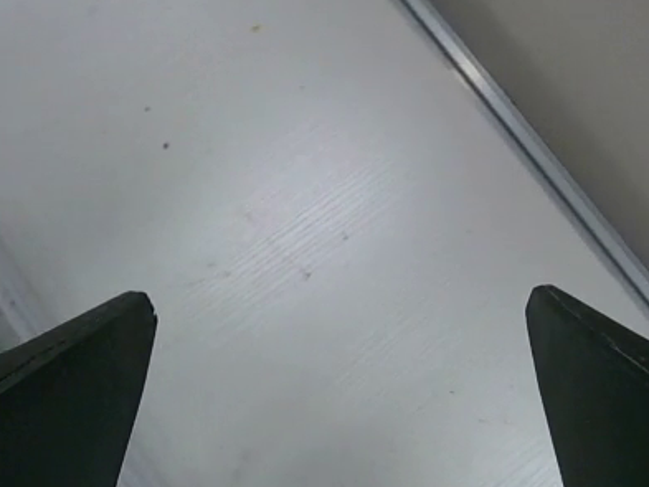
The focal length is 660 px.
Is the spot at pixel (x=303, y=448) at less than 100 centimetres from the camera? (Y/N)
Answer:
Y
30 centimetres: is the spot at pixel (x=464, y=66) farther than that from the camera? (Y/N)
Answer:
Y
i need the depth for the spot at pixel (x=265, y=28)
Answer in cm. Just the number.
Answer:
48.0
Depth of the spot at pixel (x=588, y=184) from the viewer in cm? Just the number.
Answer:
49.5
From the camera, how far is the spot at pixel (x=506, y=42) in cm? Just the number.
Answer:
47.3
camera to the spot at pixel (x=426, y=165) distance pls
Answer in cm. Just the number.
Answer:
47.4
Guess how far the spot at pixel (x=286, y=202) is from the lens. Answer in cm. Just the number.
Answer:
46.3
